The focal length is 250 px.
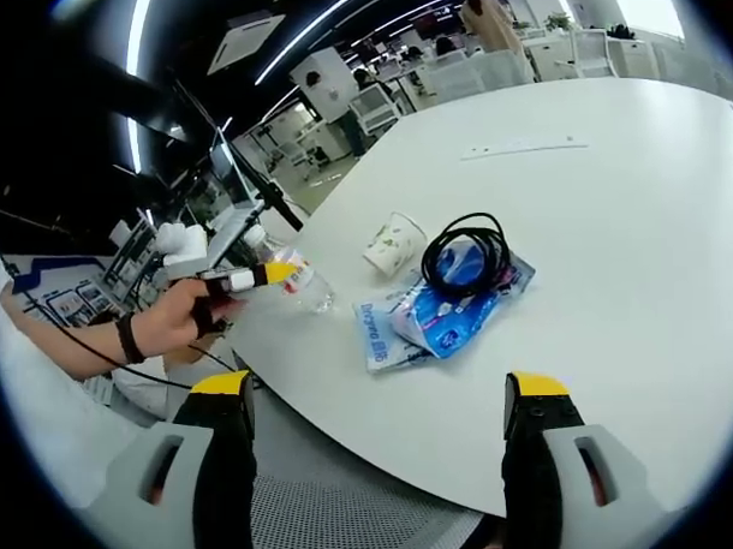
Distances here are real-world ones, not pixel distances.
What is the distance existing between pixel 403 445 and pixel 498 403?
101 millimetres

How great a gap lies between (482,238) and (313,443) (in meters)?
0.325

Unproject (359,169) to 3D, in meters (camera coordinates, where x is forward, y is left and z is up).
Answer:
(0.811, 0.023, 0.354)

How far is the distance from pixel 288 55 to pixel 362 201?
509.1 cm

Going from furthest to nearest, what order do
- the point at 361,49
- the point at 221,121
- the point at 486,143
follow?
the point at 221,121
the point at 361,49
the point at 486,143

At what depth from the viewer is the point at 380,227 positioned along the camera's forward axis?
0.495m

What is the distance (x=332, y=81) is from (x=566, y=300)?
467.6 centimetres

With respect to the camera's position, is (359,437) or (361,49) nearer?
(359,437)

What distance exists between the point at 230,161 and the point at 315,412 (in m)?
0.615

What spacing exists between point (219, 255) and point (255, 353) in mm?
287

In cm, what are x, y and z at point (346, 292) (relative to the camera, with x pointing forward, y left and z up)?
(41.8, 3.3, -3.0)

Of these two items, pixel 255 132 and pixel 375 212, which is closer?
pixel 375 212

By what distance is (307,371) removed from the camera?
1.140 feet

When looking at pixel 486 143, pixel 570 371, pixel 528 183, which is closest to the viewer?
pixel 570 371

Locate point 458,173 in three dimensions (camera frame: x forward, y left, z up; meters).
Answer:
(0.468, -0.189, 0.206)

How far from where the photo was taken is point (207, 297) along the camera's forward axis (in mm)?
281

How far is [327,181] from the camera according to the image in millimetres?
3677

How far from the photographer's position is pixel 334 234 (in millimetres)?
582

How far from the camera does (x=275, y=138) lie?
4462mm

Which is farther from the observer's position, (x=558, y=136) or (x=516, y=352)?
(x=558, y=136)

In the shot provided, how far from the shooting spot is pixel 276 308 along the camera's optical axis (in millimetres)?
516

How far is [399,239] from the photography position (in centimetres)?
34.9

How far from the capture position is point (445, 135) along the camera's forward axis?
2.115 ft
